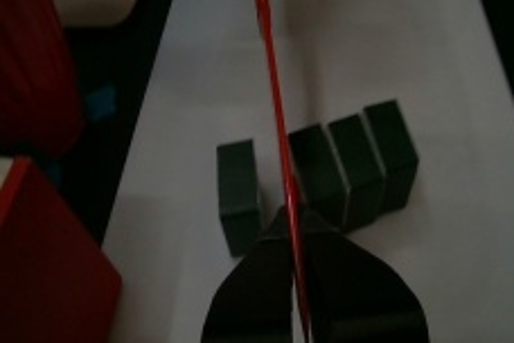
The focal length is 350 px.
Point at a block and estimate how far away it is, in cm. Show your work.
Location: (240, 199)
Endpoints: (218, 199), (257, 197)
Apparent size = √((257 - 218)² + (199 - 197)²) = 39 px
Real size ≈ 1.8 cm
Distance from the camera = focal length × real size / apparent size = 350 × 1.8 / 39 = 16.2 cm
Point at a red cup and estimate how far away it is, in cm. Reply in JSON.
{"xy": [41, 104], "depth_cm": 20.2}
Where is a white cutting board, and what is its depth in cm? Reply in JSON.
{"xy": [476, 240], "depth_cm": 18.6}
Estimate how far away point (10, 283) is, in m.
0.111
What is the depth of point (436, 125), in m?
0.220
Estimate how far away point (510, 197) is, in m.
0.196
